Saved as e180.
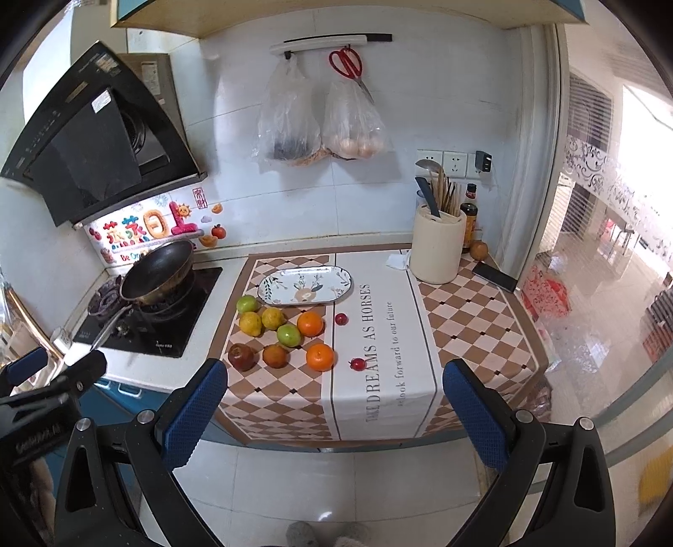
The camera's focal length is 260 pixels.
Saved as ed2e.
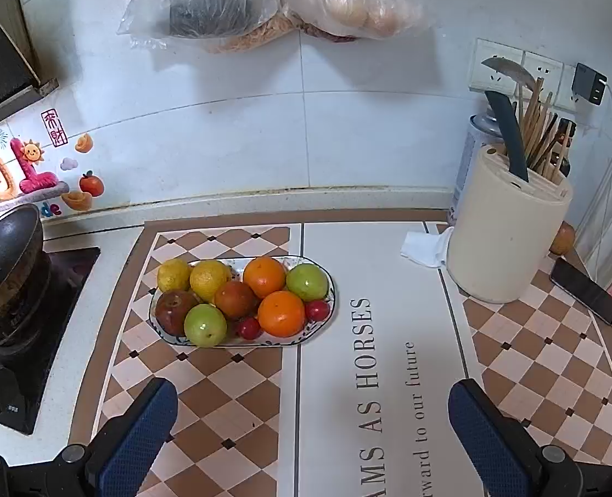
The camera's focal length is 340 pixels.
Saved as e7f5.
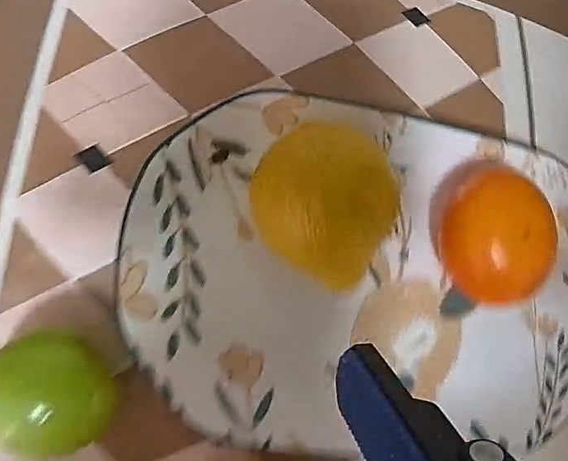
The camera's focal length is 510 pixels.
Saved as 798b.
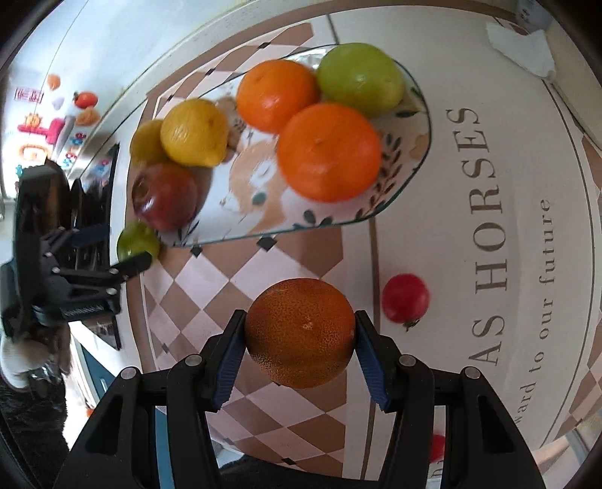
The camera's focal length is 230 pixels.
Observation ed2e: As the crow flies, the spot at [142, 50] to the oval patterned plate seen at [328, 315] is 49.2 cm.
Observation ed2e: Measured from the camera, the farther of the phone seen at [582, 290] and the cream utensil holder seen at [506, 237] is the phone.
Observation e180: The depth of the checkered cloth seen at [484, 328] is 59.1 cm.
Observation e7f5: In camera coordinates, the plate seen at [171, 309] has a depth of 21.4 cm.
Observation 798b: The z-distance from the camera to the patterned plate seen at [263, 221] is 16.3 cm.
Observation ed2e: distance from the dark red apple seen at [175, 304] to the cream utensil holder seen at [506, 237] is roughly 44.9 cm
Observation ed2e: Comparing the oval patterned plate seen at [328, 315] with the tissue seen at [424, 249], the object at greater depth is the tissue.
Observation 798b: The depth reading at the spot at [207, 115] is 14.7 cm.
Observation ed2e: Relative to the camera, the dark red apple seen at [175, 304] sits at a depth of 42.8 cm.
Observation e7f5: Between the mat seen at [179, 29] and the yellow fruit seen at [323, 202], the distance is 13.2 cm.
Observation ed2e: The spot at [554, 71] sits 40.1 cm from the camera.
